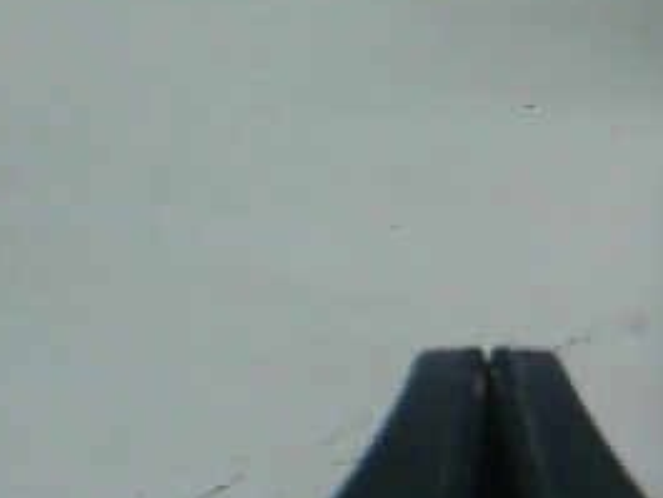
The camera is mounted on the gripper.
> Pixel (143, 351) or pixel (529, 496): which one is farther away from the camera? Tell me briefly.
Pixel (143, 351) is further.
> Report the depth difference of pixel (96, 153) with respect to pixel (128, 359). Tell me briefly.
Pixel (96, 153) sits 87 mm further back.
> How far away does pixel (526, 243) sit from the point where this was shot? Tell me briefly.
Close to 432 mm.
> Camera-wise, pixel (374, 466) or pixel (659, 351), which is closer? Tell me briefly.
I'd say pixel (374, 466).
